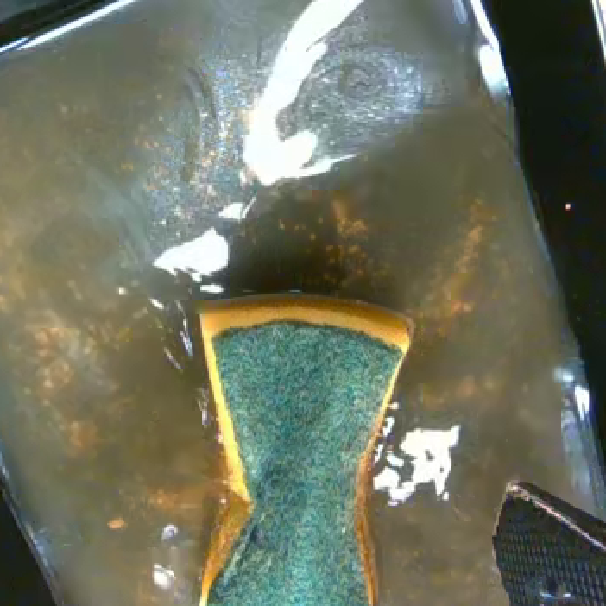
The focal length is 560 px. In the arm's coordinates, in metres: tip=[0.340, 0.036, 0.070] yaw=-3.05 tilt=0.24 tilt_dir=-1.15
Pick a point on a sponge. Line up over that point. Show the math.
Sponge: pixel (301, 454)
Going straight down, the gripper lands at: (240, 403)
Offset right in the image ~ 0.016 m
Offset up in the image ~ -0.014 m
Image right, in the arm's axes = (cos(yaw), sin(yaw)) = (cos(-3.05), sin(-3.05)) = (-0.996, -0.091)
Image up, in the arm's axes = (-sin(yaw), cos(yaw)) = (0.091, -0.996)
Move = offset right * image right + offset up * image up = 0.016 * (-0.996, -0.091) + (-0.014) * (0.091, -0.996) = (-0.017, 0.012) m
Target = tip + move = (0.340, 0.036) + (-0.017, 0.012) = (0.323, 0.048) m
Distance to move = sqrt((-0.017)**2 + 0.012**2) = 0.021 m
Lined up before the move (within 0.02 m)? 0.021 >= 0.02, so no
